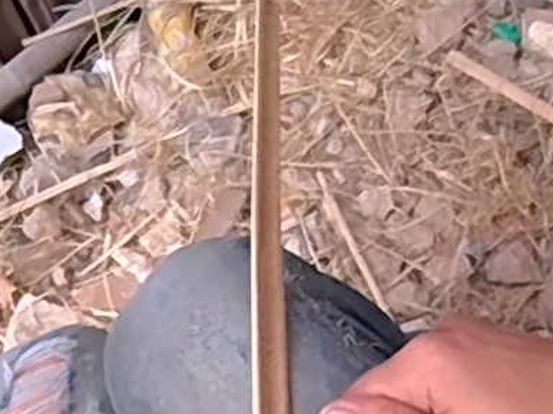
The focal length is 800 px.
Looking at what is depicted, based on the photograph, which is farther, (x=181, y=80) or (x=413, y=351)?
(x=181, y=80)

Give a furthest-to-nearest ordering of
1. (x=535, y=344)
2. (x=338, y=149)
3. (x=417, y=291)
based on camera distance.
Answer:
(x=338, y=149), (x=417, y=291), (x=535, y=344)

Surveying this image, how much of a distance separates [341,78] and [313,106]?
0.172 feet

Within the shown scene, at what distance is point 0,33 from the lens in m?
1.02

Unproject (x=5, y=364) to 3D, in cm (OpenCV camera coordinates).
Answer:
(-14.5, 8.4, 43.0)

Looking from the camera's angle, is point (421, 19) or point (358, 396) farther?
point (421, 19)

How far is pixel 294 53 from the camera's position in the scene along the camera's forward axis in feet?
3.36

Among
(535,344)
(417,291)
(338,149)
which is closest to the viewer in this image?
(535,344)

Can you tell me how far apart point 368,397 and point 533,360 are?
6.9cm

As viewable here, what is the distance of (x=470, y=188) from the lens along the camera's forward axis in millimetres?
912

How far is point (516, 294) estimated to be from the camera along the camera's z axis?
87.3 centimetres

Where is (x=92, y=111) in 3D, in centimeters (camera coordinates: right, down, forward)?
(-23.7, -12.4, 102.4)

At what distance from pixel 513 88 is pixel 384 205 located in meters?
0.22

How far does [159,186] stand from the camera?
977 millimetres

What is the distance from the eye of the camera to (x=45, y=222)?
3.095 feet

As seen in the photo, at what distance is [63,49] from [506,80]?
1.876 ft

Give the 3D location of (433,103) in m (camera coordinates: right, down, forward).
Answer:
(0.192, -0.127, 0.983)

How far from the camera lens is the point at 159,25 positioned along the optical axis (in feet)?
3.43

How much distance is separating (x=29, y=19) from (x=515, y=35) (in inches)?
24.84

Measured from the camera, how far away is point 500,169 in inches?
35.34

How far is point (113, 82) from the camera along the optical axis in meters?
1.07

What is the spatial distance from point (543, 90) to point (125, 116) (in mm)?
527

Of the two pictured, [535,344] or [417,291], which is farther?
[417,291]
